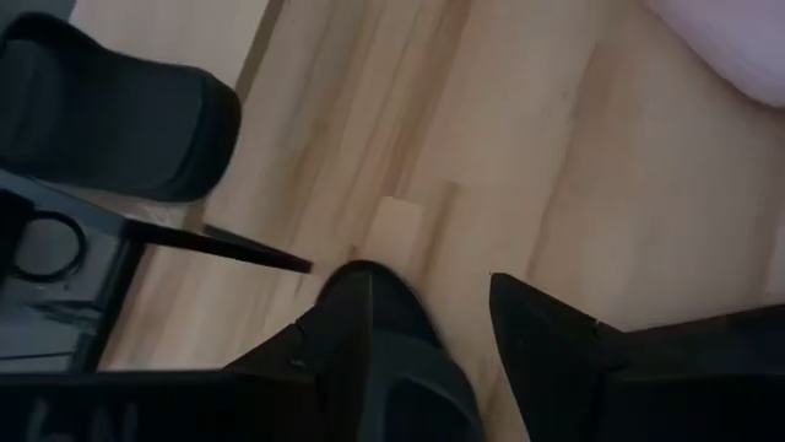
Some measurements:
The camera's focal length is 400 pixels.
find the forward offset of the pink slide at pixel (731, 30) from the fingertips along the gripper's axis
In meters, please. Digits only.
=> 0.215
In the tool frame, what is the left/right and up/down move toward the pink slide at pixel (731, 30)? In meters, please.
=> 0.229 to the right, then 0.090 up
